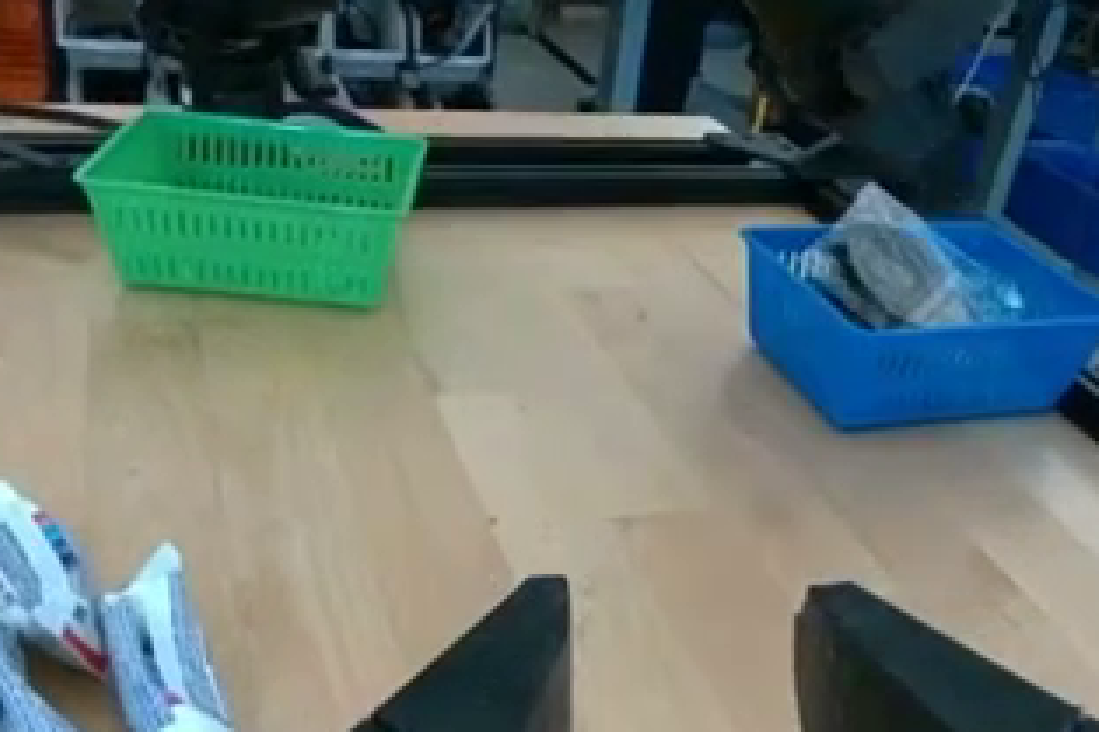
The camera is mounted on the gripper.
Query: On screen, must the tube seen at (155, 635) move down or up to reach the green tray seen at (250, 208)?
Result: Up.
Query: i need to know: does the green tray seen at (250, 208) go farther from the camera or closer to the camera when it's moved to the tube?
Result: Closer.
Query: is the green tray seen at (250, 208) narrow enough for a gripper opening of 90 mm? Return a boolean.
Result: False
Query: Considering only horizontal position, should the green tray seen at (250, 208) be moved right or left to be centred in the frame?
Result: Right.
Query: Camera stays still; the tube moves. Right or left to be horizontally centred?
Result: Right.
